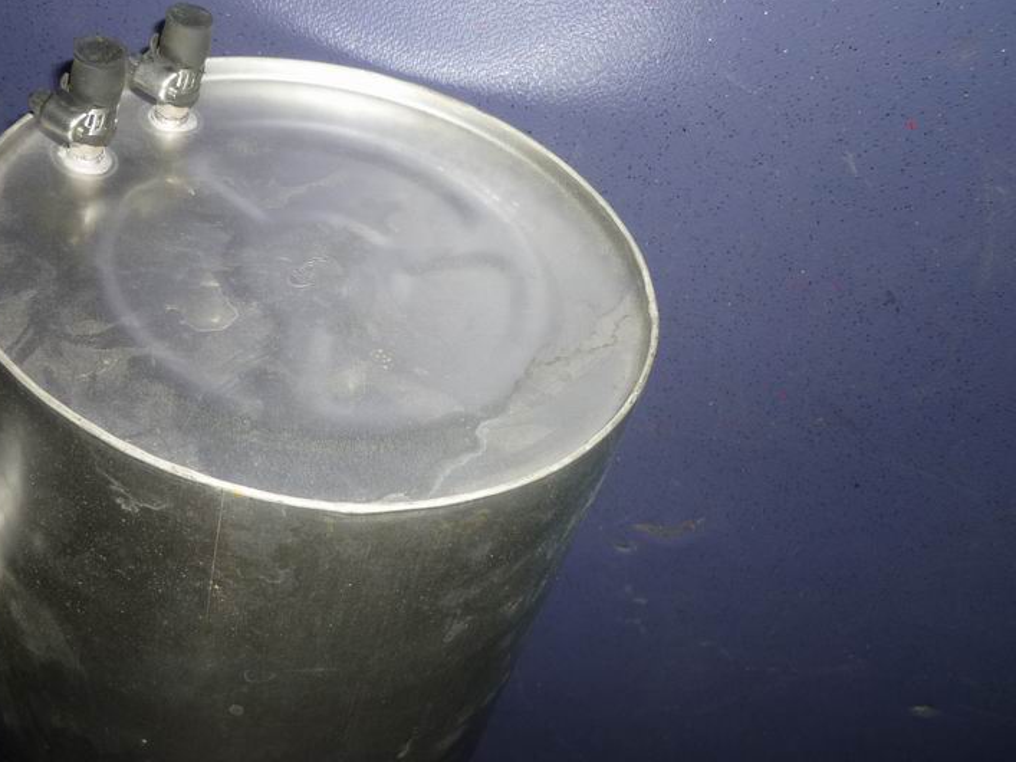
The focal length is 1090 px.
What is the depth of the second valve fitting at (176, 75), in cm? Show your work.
Edges: (188, 3), (162, 130)
Actual size ~ 6.3 cm
Apparent size = sqrt((188 - 162)**2 + (130 - 3)**2) = 130 px
Distance from the camera = focal length * actual size / apparent size = 1090 * 6.3 / 130 = 52.8 cm
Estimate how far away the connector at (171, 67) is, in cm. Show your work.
Edges: (185, 3), (156, 126)
Actual size ~ 6.1 cm
Apparent size = sqrt((185 - 156)**2 + (126 - 3)**2) = 126 px
Distance from the camera = focal length * actual size / apparent size = 1090 * 6.1 / 126 = 52.8 cm
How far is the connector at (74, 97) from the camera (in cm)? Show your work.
Edges: (98, 36), (75, 172)
Actual size ~ 6.2 cm
Apparent size = sqrt((98 - 75)**2 + (172 - 36)**2) = 138 px
Distance from the camera = focal length * actual size / apparent size = 1090 * 6.2 / 138 = 49.0 cm
